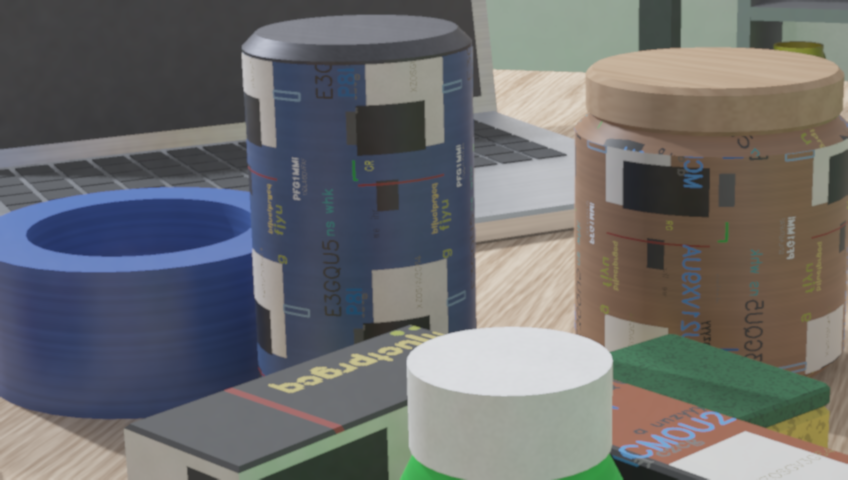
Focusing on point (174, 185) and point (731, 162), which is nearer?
point (731, 162)

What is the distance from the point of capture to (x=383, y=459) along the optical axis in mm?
293

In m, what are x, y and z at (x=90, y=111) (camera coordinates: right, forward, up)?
(-0.166, 0.841, 0.064)

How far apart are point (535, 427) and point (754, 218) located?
294mm

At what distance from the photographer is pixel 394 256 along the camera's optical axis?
46.8cm

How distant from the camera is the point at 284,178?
46.8cm

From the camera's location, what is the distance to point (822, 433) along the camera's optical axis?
471 millimetres

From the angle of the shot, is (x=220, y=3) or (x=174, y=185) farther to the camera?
(x=220, y=3)

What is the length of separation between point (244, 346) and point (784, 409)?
0.17m

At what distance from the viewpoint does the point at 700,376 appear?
1.572 feet

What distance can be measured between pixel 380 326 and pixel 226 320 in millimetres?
75

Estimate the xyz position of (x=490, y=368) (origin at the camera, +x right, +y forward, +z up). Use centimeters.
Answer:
(1.0, 24.3, -1.9)

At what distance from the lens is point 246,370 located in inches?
21.18

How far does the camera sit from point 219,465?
0.27 metres

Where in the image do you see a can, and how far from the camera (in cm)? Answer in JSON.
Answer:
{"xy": [359, 181], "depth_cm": 46.1}

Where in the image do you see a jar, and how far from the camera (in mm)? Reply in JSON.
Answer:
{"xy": [714, 203], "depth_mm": 511}

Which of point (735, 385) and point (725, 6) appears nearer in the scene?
point (735, 385)

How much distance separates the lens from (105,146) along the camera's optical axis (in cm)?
84.5

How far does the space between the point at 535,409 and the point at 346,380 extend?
0.08m
